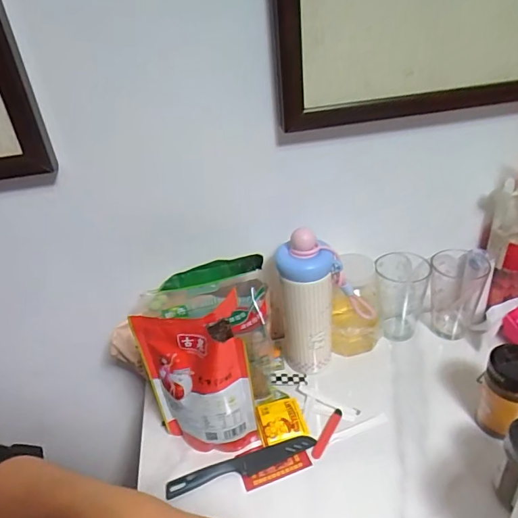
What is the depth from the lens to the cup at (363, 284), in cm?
69.8
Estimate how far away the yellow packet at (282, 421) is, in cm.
61.8
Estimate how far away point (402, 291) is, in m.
0.70
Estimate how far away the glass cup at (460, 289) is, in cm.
72.2
